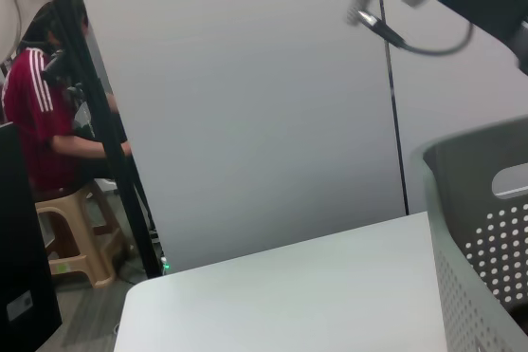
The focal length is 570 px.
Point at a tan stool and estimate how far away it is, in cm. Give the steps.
Position in the image: (91, 260)
Opposite edges: (65, 195), (100, 287)
Span in the image = sqrt((100 - 65)^2 + (287 - 195)^2) = 98 px
Real span: about 41.5 cm
Depth = focal length * real span / span in the image = 570 * 41.5 / 98 = 241.4 cm
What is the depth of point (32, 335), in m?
0.903
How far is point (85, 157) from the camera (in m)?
2.303
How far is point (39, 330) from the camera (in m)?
0.915
